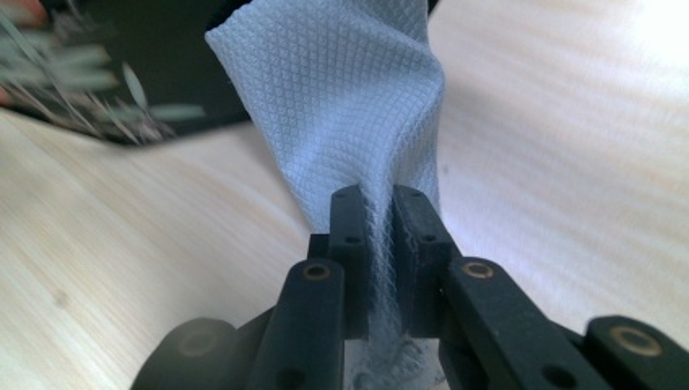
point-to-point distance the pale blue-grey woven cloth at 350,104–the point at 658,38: 13.2 cm.
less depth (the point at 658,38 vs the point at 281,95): The point at 281,95.
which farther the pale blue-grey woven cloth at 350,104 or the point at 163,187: The point at 163,187.
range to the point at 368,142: 10.3 cm.
